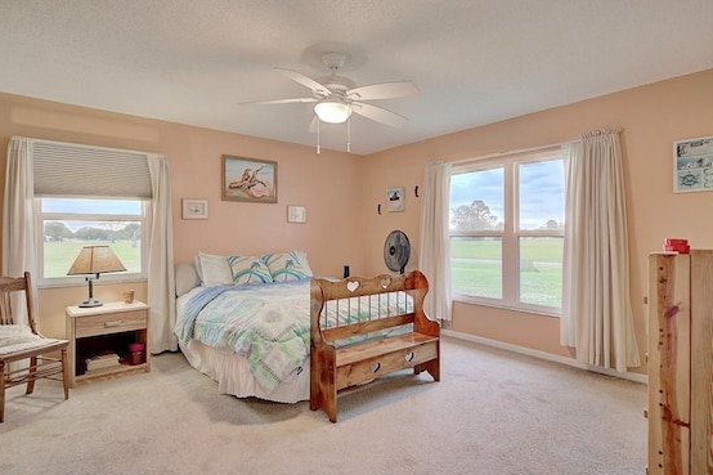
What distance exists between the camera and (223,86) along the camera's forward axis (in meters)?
3.19

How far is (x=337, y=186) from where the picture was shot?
5580mm

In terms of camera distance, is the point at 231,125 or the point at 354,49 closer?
the point at 354,49

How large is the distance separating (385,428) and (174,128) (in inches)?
145

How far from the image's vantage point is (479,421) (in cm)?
250

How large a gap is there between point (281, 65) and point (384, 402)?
2.55 meters

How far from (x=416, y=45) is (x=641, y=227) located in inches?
92.9

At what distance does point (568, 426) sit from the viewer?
240cm

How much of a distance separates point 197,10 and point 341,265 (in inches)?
156

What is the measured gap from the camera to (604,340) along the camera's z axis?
3140 millimetres

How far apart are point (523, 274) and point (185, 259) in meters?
3.65

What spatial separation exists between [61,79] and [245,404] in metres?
2.86

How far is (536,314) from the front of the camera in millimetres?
3787

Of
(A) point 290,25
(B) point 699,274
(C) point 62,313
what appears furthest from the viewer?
(C) point 62,313

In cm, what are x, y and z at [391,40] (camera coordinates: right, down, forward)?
(23, -123, 237)

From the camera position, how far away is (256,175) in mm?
4807

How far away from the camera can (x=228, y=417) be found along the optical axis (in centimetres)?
262

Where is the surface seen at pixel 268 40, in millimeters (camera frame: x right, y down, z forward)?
(-545, -1230, 2405)

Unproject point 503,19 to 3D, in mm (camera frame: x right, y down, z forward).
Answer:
(837, -1230, 2117)

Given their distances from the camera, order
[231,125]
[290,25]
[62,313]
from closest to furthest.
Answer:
[290,25], [62,313], [231,125]

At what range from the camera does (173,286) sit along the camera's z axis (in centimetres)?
404

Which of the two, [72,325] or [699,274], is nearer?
[699,274]

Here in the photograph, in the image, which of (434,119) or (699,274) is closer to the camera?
(699,274)
